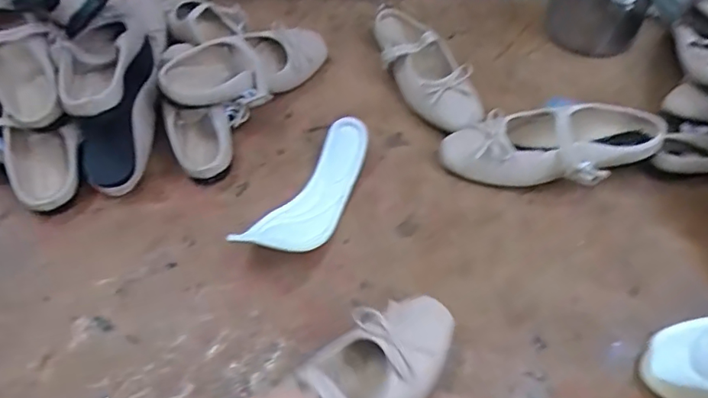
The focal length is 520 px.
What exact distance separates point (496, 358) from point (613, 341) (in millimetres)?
113

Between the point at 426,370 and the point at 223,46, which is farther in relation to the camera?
the point at 223,46

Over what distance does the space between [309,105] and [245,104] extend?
0.090 meters

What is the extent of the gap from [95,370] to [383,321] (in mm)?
274

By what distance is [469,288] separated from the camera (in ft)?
1.738

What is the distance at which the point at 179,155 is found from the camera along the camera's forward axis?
676mm

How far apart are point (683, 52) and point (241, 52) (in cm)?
57.4

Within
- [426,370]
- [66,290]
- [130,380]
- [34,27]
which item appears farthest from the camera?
[34,27]

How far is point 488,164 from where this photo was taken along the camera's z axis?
592 mm

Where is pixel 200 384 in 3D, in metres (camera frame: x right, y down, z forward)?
(-0.140, 0.170, 0.491)

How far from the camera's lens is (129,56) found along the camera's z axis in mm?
628

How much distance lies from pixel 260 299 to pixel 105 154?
0.321 meters

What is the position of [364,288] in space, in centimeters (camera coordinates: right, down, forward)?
(1.2, 9.3, 54.1)

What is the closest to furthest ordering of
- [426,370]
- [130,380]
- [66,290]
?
[426,370]
[130,380]
[66,290]

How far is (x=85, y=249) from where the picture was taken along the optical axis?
605 millimetres

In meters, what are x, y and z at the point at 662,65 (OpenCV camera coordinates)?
(0.437, -0.190, 0.712)

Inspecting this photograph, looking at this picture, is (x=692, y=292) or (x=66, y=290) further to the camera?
(x=66, y=290)

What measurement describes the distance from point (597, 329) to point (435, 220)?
19.7 cm

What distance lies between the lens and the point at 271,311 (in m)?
0.539

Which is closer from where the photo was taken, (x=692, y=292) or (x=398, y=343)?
(x=398, y=343)

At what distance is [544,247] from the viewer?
1.807ft

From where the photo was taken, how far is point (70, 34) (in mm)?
673

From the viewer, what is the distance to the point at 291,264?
557 mm
